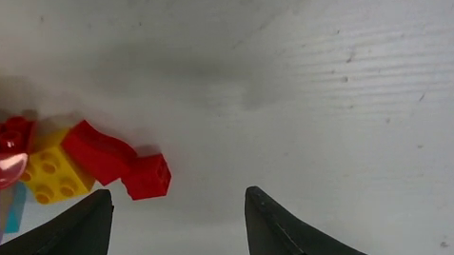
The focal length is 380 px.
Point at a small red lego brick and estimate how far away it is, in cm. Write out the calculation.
Location: (106, 157)
Endpoints: (71, 129), (126, 173)
Size in pixels = √((126 - 71)² + (173 - 129)²) = 70 px
Real size ≈ 3.5 cm
Depth = focal length × real size / size in pixels = 380 × 3.5 / 70 = 19.0 cm
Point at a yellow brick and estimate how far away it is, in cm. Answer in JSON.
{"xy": [52, 176], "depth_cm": 19.0}
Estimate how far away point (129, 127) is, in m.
0.192
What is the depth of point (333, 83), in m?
0.166
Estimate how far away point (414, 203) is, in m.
0.199
